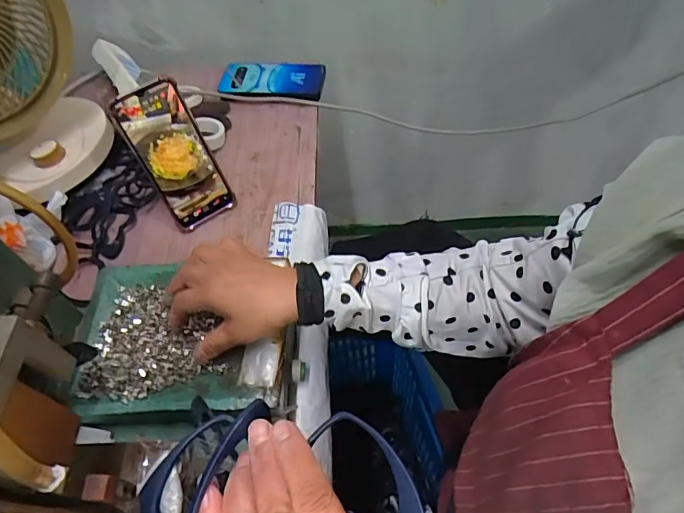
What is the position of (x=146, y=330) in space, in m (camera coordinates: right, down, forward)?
(-0.185, 0.069, 0.446)

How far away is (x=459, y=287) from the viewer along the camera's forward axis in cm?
40.3

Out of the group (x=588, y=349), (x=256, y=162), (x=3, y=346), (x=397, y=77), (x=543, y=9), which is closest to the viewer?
(x=3, y=346)

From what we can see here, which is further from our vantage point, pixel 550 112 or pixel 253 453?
pixel 550 112

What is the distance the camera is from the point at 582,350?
0.269 m

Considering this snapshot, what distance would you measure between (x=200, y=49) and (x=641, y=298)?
1.005 meters

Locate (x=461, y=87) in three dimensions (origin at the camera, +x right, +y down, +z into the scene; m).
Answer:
(0.271, -0.382, 1.072)

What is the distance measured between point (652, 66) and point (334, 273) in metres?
0.951

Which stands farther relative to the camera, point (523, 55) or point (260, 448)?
point (523, 55)

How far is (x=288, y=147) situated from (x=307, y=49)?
482mm

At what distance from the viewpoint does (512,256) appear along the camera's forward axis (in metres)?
0.384

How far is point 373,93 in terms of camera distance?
110.1 cm

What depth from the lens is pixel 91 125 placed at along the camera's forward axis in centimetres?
65.3

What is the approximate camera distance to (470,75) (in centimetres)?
104.3

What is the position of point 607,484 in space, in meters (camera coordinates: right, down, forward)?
(0.130, 0.112, 0.232)

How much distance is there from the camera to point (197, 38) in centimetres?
99.6

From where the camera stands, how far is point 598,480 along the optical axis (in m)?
0.236

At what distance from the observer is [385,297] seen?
397 mm

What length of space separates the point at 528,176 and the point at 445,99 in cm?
38.2

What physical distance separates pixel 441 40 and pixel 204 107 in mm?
531

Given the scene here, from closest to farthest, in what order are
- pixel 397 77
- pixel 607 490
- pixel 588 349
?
1. pixel 607 490
2. pixel 588 349
3. pixel 397 77

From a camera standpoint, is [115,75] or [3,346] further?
[115,75]

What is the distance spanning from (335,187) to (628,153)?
75.8 cm
